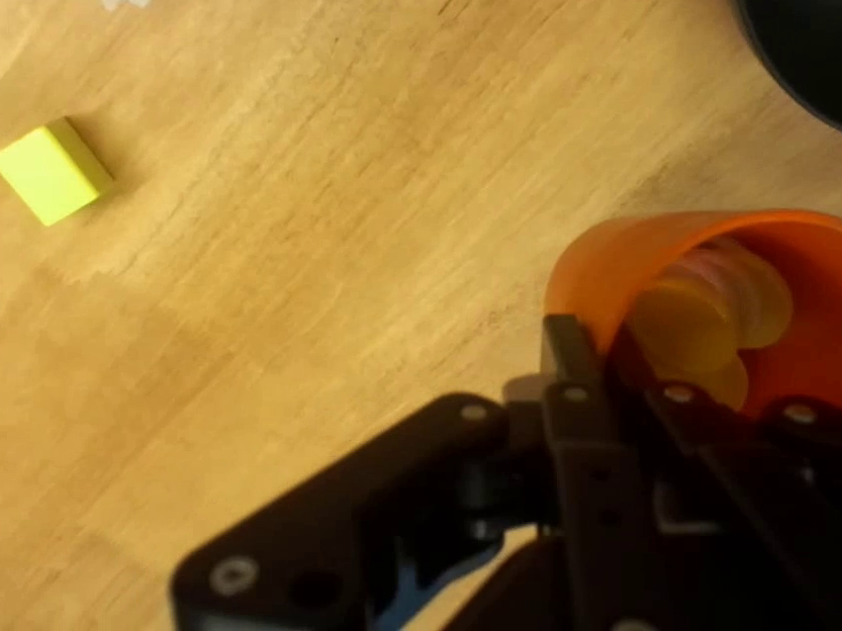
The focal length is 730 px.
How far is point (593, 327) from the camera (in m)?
0.161
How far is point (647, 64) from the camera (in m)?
0.306
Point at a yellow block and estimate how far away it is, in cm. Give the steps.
Position in the image: (47, 164)
Endpoints: (20, 196), (85, 145)
Apparent size = sqrt((85 - 20)^2 + (196 - 145)^2) = 83 px
Physical size ≈ 3.3 cm
Distance from the camera = focal length * physical size / apparent size = 730 * 3.3 / 83 = 29.0 cm
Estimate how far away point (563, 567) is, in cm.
8.3
